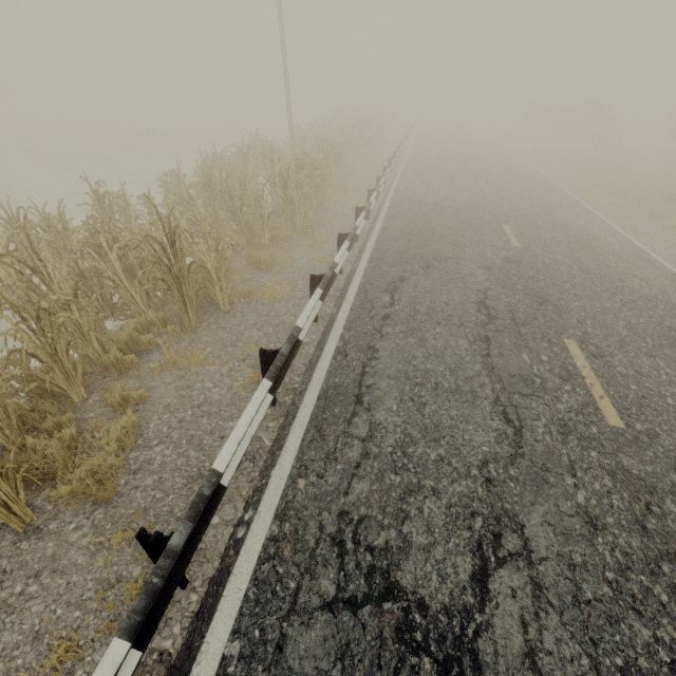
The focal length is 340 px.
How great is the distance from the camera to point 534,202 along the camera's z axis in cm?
1235

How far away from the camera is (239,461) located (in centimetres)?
288

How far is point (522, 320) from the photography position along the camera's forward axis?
577 cm

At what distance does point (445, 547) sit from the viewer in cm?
288

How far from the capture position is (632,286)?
7.09m

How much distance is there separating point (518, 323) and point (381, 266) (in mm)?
3062

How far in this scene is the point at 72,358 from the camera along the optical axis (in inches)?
182

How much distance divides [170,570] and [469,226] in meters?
10.2

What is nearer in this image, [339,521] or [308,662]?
[308,662]

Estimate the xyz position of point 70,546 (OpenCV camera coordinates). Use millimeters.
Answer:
(-2369, 1846, 2990)

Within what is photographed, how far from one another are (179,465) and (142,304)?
3.51 m

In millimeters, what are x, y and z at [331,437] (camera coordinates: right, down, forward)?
(-77, 1124, 3805)

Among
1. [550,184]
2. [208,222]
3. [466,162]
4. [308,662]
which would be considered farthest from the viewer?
[466,162]

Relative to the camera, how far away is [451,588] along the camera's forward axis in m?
2.64

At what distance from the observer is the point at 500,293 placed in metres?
6.54

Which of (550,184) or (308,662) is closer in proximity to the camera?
(308,662)

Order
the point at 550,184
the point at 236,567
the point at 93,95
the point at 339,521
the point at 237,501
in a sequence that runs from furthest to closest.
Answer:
the point at 93,95
the point at 550,184
the point at 237,501
the point at 339,521
the point at 236,567

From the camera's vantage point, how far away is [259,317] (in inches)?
237

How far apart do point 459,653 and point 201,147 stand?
28.5m

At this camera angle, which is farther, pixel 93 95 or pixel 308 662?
pixel 93 95

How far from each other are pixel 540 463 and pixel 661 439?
160cm
